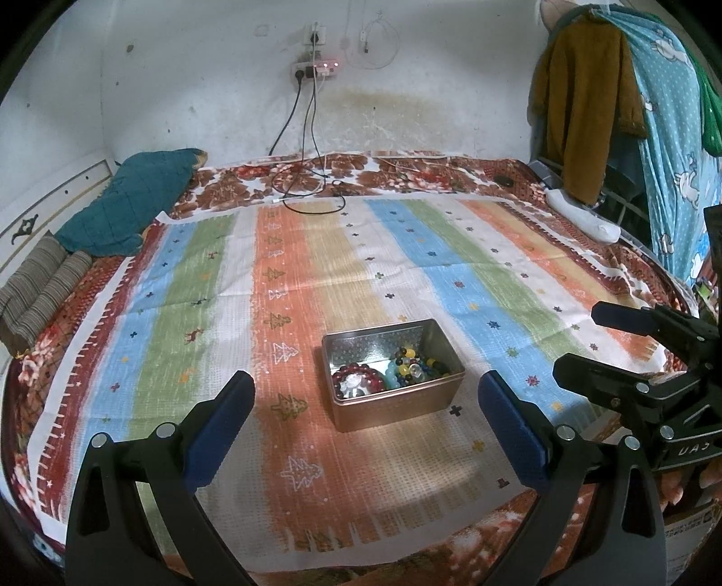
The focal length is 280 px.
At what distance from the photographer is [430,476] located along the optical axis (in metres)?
0.232

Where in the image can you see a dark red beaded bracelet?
[358,382]

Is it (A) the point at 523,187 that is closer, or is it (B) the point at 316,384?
(B) the point at 316,384

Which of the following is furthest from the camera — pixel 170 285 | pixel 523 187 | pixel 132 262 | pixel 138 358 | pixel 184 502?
pixel 523 187

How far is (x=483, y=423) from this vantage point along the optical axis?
28.0 cm

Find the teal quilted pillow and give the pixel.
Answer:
[130,203]

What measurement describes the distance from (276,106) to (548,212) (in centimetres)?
118.2

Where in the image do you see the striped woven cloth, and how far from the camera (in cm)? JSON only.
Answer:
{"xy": [451, 280], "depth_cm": 51.2}

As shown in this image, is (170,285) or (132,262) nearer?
(170,285)

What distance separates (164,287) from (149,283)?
2.26 inches

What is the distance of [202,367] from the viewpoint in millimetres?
320

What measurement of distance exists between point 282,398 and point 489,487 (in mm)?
251

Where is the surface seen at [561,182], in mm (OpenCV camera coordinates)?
(951, -560, 1018)

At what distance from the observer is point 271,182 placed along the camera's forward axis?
87.2cm

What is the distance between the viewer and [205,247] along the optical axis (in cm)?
56.6

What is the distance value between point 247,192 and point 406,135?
713 millimetres

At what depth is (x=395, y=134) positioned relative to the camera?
1044mm

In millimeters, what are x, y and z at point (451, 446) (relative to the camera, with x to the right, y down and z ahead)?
(93, 161, 259)

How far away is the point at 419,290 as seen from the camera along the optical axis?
1.584 feet

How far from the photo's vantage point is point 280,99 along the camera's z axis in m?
0.840

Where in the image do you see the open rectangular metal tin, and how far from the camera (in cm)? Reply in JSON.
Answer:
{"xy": [392, 378], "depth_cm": 34.1}
